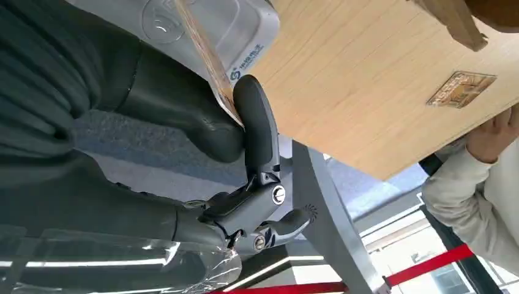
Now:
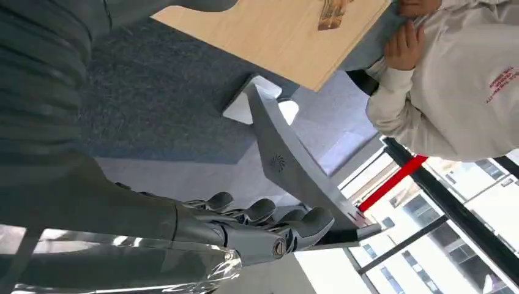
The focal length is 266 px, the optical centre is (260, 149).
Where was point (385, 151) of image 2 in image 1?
[421, 209]
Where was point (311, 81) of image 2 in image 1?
[382, 173]
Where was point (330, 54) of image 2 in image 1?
[413, 151]
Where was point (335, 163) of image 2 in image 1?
[363, 210]
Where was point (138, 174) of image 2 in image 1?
[166, 184]
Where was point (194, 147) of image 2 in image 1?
[226, 170]
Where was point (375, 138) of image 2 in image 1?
[412, 192]
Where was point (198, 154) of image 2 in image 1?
[229, 176]
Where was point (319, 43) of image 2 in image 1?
[406, 141]
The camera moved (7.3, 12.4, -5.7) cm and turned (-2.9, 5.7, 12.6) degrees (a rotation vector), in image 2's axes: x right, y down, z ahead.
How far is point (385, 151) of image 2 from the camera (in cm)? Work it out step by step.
Same point in image 1: (421, 209)
Lens distortion: small
Without the rotation = (421, 209) rotated by (2.9, -5.7, -12.6) degrees = (393, 161)
Shift in y = 161 − 151 = 10 px
Pixels from centre = 161 − 149 = 12 px
Depth = (focal length × move down − pixels from centre × move ahead) ÷ shift = (266 × 12.4 − 12 × (-5.7)) ÷ 10 = (3298.4 − (-68.4)) ÷ 10 = 3366.8 ÷ 10 = 336.7 cm
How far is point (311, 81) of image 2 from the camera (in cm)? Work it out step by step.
Same point in image 1: (382, 173)
Lens distortion: small
Without the rotation = (382, 173) rotated by (2.9, -5.7, -12.6) degrees = (352, 136)
Shift in y = 136 − 81 = 55 px
Pixels from centre = 136 − 149 = -13 px
Depth = (focal length × move down − pixels from centre × move ahead) ÷ shift = (266 × 12.4 − (-13) × (-5.7)) ÷ 55 = (3298.4 − 74.1) ÷ 55 = 3224.3 ÷ 55 = 58.6 cm
